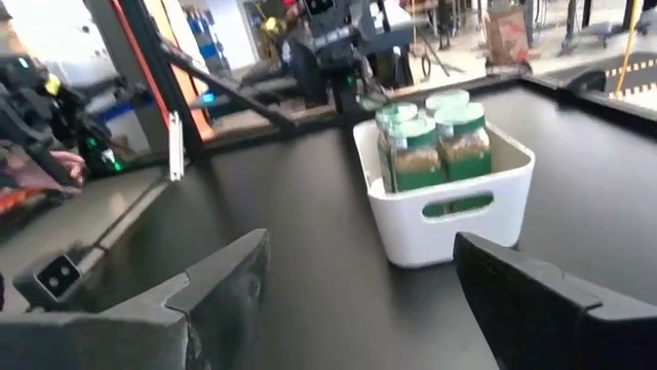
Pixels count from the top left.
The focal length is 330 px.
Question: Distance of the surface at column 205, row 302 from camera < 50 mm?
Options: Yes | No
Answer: No

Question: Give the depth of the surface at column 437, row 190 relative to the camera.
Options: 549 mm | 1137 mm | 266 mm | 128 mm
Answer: 266 mm

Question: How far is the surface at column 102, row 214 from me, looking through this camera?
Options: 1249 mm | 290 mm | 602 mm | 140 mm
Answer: 602 mm

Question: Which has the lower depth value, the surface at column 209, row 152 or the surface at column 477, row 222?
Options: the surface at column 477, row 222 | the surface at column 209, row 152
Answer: the surface at column 477, row 222

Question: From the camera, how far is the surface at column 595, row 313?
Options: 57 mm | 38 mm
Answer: 57 mm

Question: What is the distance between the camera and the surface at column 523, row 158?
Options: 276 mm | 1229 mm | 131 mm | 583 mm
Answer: 276 mm

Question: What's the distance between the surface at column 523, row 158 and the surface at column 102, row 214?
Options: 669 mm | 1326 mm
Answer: 669 mm

